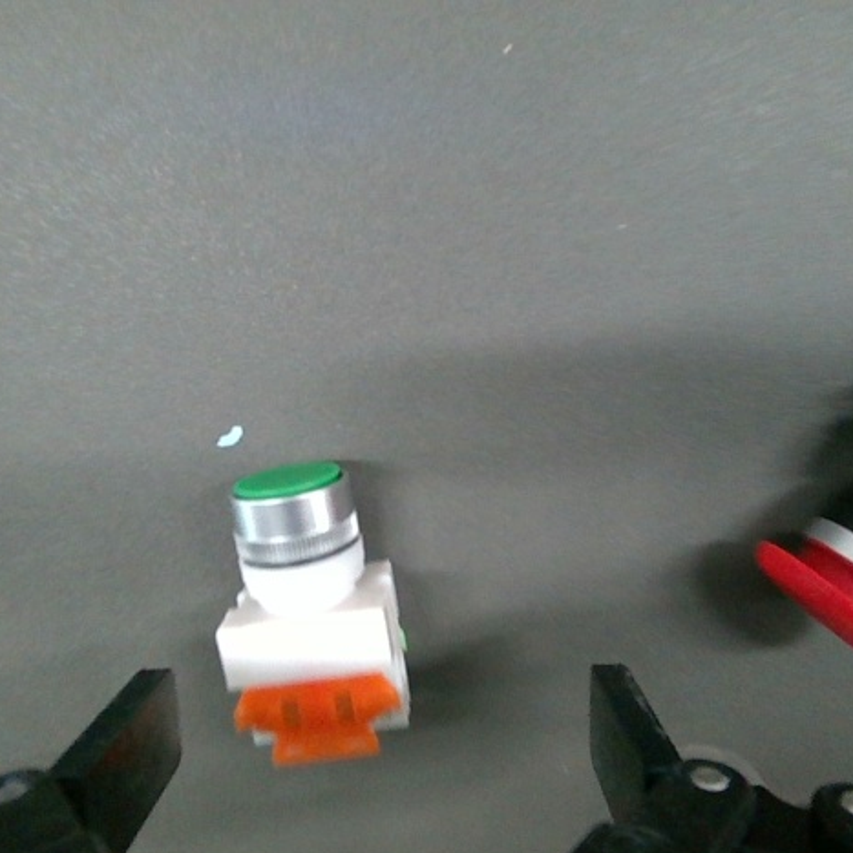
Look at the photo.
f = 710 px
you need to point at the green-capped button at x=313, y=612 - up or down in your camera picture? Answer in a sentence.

It has to go up to point at the green-capped button at x=313, y=612.

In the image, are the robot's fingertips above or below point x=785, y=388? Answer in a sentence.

The robot's fingertips appear below point x=785, y=388 in the image.

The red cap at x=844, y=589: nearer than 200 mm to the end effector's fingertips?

Yes.

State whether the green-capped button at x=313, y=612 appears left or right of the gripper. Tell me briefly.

The green-capped button at x=313, y=612? left.

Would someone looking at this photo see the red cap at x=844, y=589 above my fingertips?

Yes.

